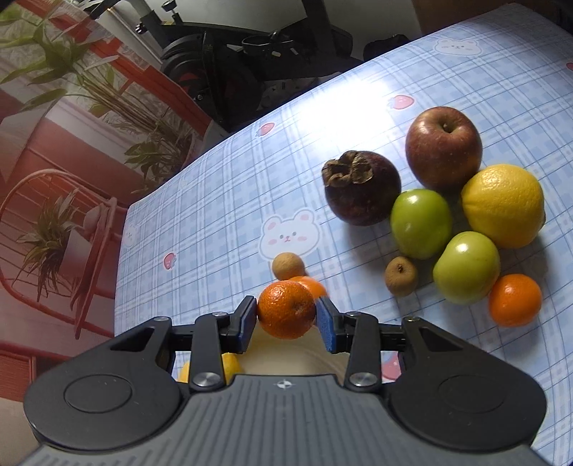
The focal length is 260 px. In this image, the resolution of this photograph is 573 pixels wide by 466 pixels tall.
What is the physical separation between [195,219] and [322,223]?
0.623 feet

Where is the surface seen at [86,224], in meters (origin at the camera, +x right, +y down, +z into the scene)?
(-0.582, -0.039, 0.651)

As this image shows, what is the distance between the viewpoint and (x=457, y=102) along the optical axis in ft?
0.699

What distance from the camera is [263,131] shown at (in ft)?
1.163

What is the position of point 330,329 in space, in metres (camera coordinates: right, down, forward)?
(0.019, 0.036, 0.101)

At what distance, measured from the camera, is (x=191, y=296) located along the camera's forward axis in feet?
1.019

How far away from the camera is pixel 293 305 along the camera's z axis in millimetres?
128

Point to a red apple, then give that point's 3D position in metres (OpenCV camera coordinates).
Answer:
(443, 147), at (0.112, -0.062, 0.155)

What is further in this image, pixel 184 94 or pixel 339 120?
pixel 184 94

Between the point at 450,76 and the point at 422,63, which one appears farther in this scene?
the point at 422,63

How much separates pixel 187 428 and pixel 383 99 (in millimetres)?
328

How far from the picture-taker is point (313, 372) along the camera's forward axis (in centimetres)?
19.4

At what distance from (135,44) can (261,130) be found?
3.213ft

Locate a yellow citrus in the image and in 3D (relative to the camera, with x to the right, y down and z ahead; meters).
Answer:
[503, 205], at (0.137, -0.020, 0.125)

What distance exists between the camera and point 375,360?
6.6 cm

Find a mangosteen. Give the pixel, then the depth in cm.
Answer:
[362,188], 18.3 cm

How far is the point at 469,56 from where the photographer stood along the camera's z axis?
21.7cm

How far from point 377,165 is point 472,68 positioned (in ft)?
0.707

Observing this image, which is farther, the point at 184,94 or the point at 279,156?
the point at 184,94

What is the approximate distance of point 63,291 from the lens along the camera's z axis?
585 mm
